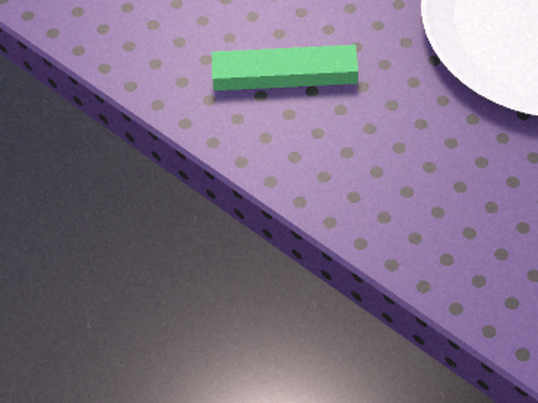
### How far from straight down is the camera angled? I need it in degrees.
About 32°

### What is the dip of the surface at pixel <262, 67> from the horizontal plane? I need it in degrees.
About 1°

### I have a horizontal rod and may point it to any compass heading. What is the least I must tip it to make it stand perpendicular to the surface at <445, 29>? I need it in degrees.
About 66°

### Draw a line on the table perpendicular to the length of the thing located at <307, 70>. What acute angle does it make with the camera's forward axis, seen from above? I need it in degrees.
About 3°

